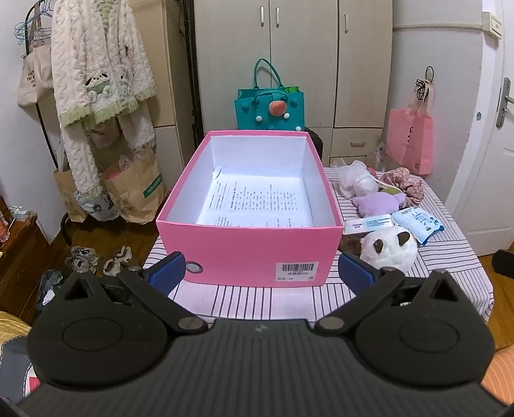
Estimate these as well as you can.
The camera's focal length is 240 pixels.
Prompt: If the image were flipped left-to-right, on which side of the robe would the purple plush be, left or right?
[A] right [B] left
Response: B

Prompt: Which way would a fan aimed from the robe at the purple plush push the air, right or left as seen by the camera?
[A] left [B] right
Response: B

Prompt: If a cord tied at the lens exactly reached the robe, would it be too short for the purple plush?
[A] yes [B] no
Response: B

Prompt: In a depth map where nearer surfaces are rendered brighter, which of the purple plush or the robe would appear darker?
[A] the purple plush [B] the robe
Response: B

Prompt: If a gradient fades the image to black at its bottom edge, which of the purple plush or the robe would be dimmed more?
[A] the robe [B] the purple plush
Response: B

